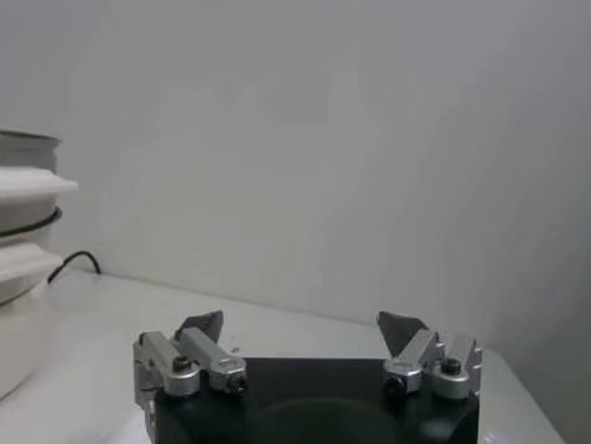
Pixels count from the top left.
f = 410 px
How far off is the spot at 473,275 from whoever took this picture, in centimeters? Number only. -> 58.2
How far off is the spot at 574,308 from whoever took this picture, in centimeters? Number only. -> 56.9
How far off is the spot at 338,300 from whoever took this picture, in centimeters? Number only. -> 61.6
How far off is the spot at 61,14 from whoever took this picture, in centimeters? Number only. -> 63.3
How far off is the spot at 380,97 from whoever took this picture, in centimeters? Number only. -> 56.2
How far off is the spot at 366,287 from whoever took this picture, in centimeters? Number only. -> 60.6
